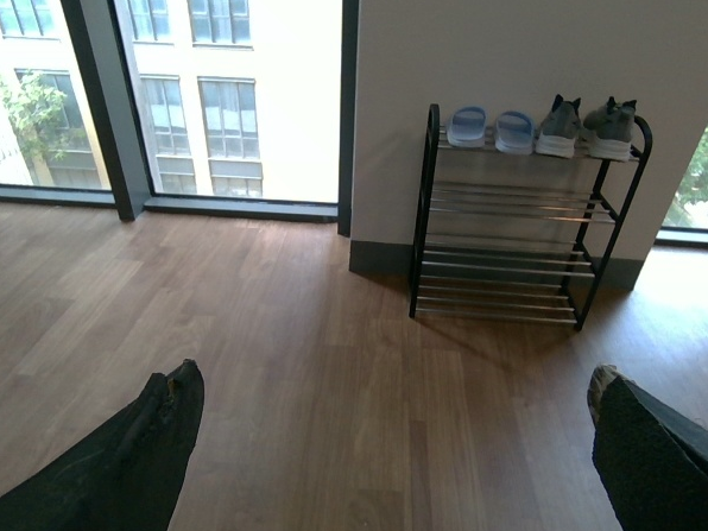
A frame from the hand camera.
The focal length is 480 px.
Relative to the camera, pixel (650, 431) sits at a depth of 8.1 centimetres.
Between pixel (355, 510) and pixel (596, 381), the greater distance from the camera belongs to pixel (355, 510).
A straight line from pixel (596, 381) to pixel (84, 507) would be 9.3 centimetres long.
Measured from the camera, pixel (84, 507) is 6.1 centimetres away.
The distance of pixel (499, 140) from pixel (543, 233) is about 38.0 centimetres.
Between pixel (279, 216) and pixel (499, 140), the one that comes first in depth is pixel (499, 140).
